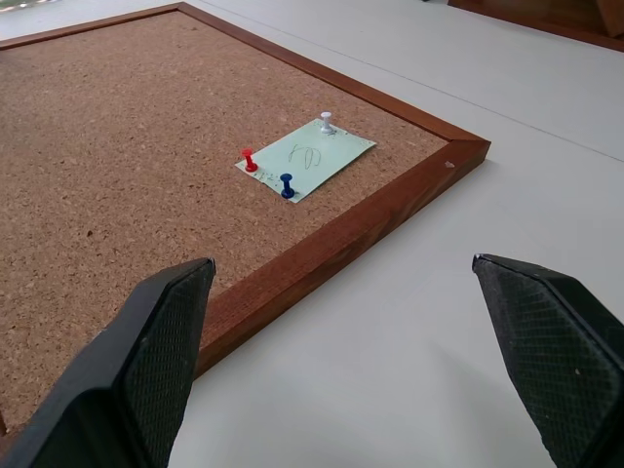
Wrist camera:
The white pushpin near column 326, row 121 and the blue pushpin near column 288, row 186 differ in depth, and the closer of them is the blue pushpin.
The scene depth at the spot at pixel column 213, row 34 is 38 centimeters.
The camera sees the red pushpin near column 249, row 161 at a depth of 22 centimeters.
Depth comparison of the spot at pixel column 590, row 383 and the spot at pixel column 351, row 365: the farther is the spot at pixel column 351, row 365.
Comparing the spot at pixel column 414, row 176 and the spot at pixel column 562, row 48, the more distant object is the spot at pixel column 562, row 48.
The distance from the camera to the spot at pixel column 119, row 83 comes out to 30 centimeters.
